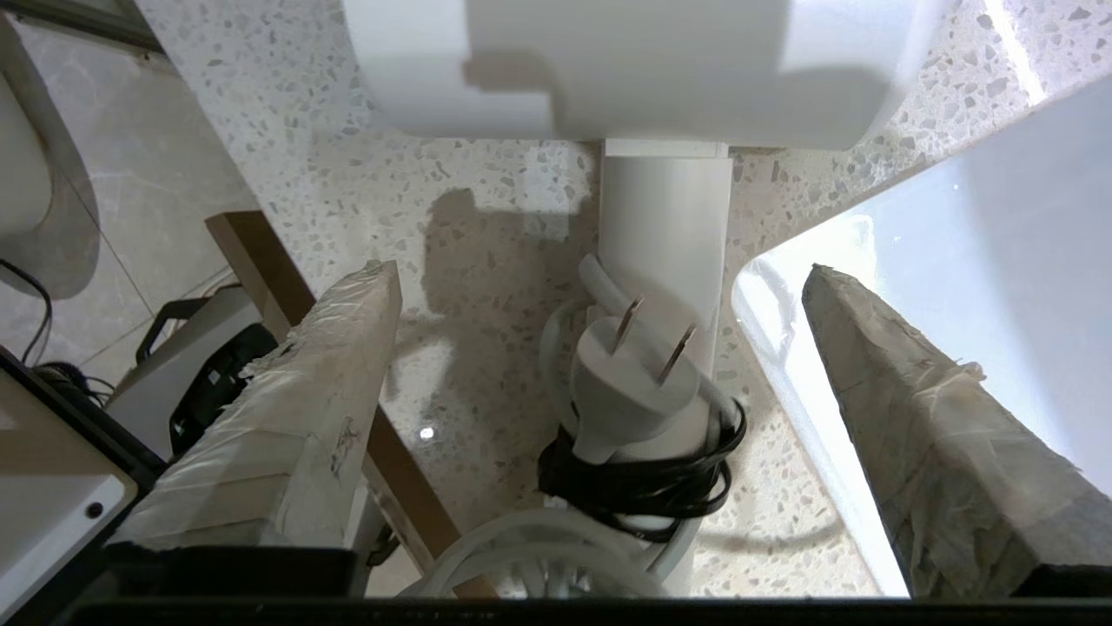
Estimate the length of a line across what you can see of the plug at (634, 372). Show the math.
True span ≈ 3.5 cm
Endpoints: (632, 305), (637, 442)
Span in the image = √((637 − 632)² + (442 − 305)²) = 137 px
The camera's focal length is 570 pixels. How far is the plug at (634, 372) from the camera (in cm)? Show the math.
Depth = focal length × true span ÷ span in the image = 570 × 3.5 ÷ 137 = 14.6 cm
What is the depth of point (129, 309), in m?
1.113
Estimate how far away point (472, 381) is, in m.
0.214
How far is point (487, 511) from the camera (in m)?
0.223
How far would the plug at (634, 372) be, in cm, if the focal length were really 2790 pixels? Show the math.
Depth = focal length × true span ÷ span in the image = 2790 × 3.5 ÷ 137 = 71.3 cm
